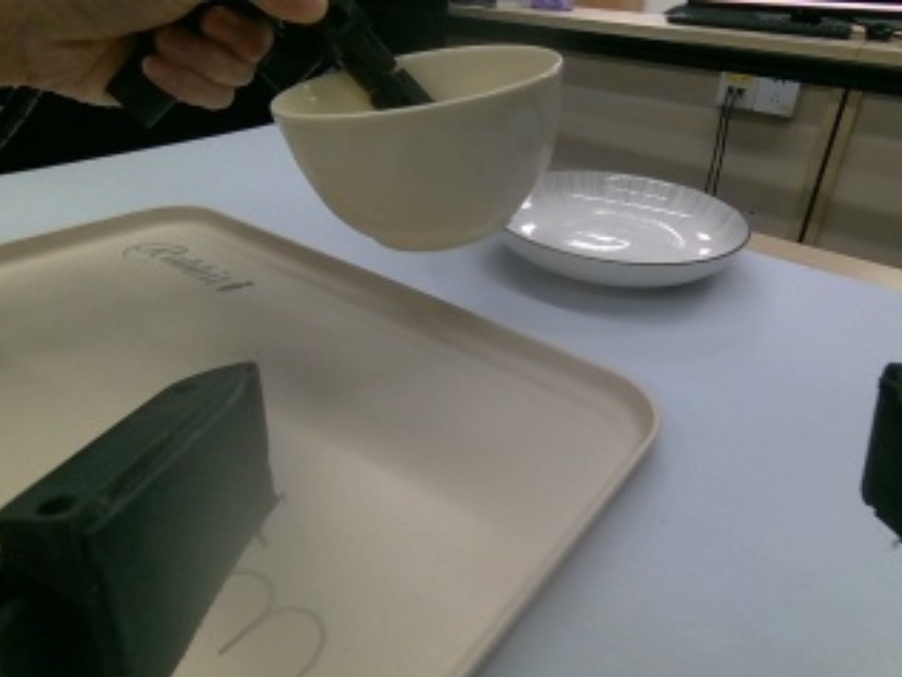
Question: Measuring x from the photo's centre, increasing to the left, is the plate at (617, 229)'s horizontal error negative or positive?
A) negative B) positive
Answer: A

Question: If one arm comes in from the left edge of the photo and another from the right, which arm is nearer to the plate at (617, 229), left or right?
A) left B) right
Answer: B

